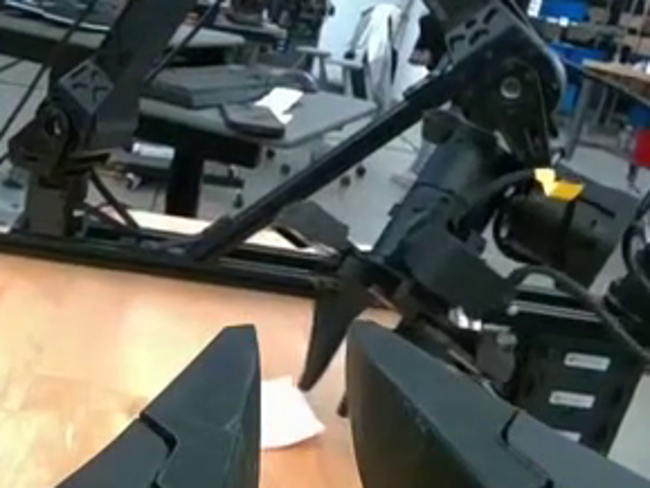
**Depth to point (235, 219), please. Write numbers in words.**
sixty-seven centimetres

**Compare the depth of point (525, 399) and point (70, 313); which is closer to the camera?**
point (70, 313)

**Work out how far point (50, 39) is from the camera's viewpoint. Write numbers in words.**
one hundred eleven centimetres

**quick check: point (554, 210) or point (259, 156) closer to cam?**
point (554, 210)

